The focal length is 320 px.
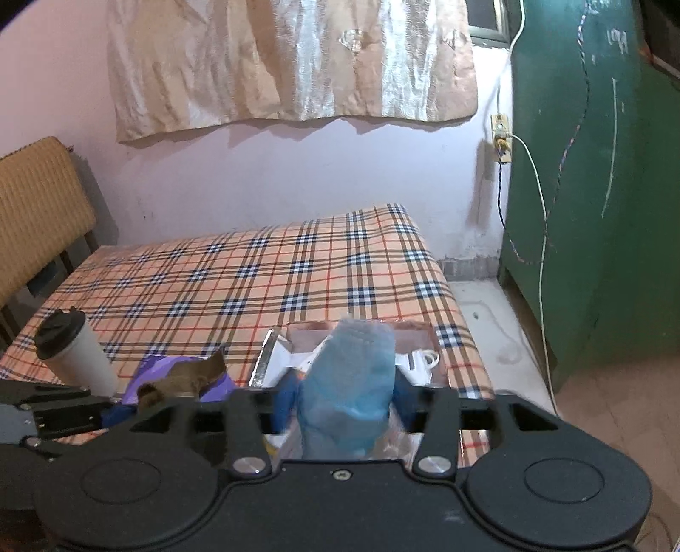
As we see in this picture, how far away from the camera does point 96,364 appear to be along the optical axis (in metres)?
0.29

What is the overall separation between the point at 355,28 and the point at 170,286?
90.1 cm

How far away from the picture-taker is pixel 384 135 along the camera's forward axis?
0.92 meters

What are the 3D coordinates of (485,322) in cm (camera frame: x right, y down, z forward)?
(48.9, 8.1, 101.0)

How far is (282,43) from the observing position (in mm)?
700

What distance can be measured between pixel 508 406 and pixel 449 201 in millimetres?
1088

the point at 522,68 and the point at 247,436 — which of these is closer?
the point at 247,436

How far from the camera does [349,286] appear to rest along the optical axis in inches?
18.51

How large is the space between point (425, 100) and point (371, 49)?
0.24 m

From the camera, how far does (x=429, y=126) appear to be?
0.89 metres

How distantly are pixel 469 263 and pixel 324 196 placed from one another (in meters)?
0.61

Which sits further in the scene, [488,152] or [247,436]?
[488,152]

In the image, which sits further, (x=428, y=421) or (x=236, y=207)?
(x=236, y=207)

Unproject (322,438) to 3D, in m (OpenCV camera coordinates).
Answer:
(-0.007, 0.047, 0.099)

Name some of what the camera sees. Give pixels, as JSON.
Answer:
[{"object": "black lid", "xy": [61, 333]}, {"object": "chair", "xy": [38, 199]}]

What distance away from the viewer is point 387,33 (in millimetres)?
702

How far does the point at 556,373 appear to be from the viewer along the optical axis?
715mm

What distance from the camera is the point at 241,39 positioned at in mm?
706
